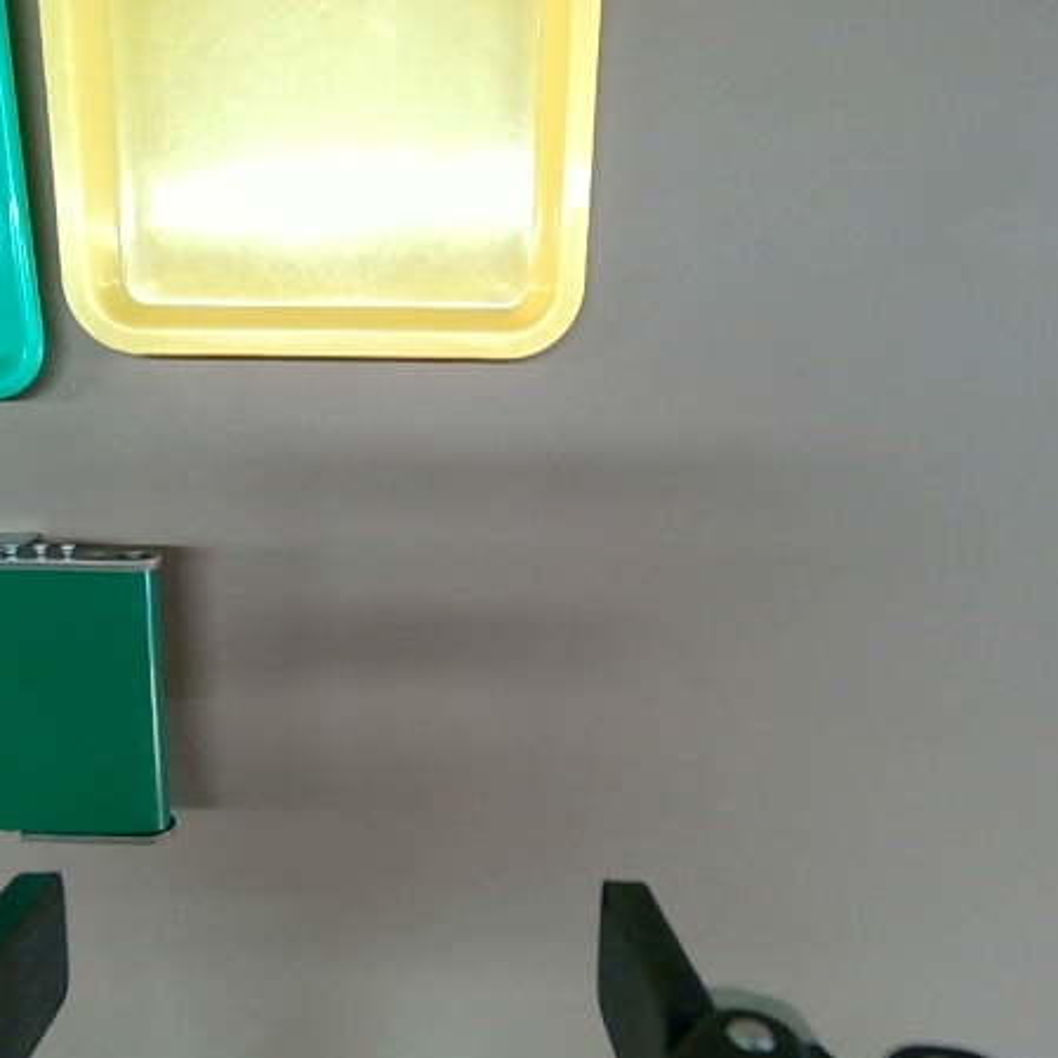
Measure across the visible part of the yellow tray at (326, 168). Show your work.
Actual size ≈ 26.5 cm
Edges: (55, 180), (590, 180)
Size in pixels = 590 − 55 = 535 px
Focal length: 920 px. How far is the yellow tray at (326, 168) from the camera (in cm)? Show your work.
Distance = focal length × actual size ÷ size in pixels = 920 × 26.5 ÷ 535 = 45.6 cm
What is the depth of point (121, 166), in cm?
47.0
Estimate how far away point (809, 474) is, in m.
0.51
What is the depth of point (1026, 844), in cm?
56.7
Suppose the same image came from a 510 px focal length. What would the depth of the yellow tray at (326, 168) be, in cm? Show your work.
Distance = focal length × actual size ÷ size in pixels = 510 × 26.5 ÷ 535 = 25.3 cm
